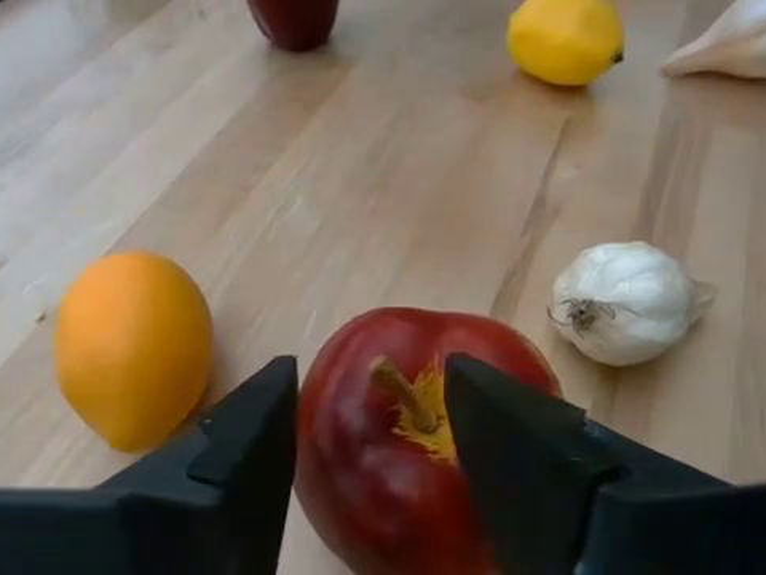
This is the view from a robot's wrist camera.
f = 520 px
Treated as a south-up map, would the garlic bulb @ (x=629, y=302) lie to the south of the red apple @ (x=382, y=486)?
yes
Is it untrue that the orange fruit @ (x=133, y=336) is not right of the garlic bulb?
no
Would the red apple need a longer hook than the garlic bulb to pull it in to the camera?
no
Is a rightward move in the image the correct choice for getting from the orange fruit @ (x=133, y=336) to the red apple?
yes
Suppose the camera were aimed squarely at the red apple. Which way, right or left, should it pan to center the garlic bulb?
right
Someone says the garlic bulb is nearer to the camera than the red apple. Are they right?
no
